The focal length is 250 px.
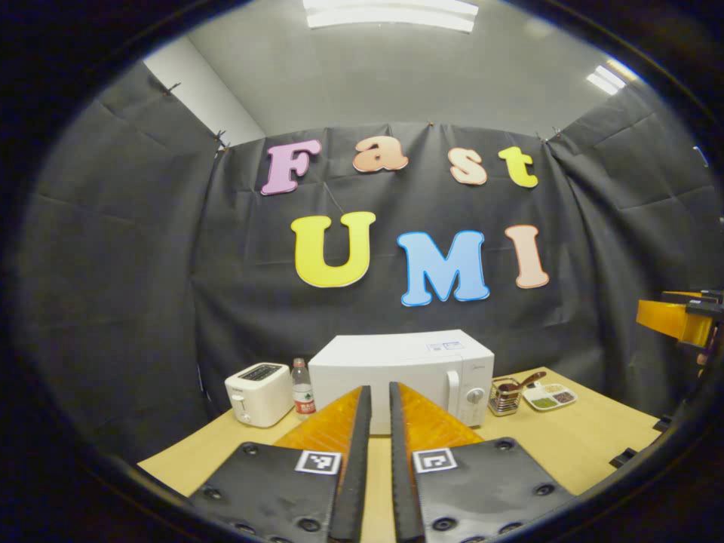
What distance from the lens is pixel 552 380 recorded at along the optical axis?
0.596m

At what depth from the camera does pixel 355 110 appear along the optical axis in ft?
6.791

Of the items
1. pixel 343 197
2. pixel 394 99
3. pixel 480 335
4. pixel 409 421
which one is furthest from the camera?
pixel 394 99

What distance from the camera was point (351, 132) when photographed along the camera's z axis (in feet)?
3.639

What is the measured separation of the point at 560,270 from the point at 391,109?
235.6cm

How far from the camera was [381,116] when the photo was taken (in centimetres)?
213.1

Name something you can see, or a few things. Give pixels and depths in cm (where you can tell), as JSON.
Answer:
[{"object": "microwave oven", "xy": [400, 375], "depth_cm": 48.4}, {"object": "divided dish", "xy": [550, 394], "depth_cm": 49.4}, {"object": "wire holder", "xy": [502, 397]}, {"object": "small bottle", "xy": [302, 394], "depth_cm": 62.0}]

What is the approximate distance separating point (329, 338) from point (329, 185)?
0.753 metres

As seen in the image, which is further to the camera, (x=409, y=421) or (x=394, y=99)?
(x=394, y=99)

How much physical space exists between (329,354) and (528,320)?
81.0cm

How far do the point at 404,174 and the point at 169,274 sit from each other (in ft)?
3.810

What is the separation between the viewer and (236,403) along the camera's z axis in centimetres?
52.4

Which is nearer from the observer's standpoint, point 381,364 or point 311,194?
point 381,364

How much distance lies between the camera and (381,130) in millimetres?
1091

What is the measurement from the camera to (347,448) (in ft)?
0.231

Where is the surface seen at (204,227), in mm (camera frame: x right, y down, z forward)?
(-787, -249, 995)

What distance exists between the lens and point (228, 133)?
1.735 m

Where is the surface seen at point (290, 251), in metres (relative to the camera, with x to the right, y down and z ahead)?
(-0.296, -0.094, 0.968)
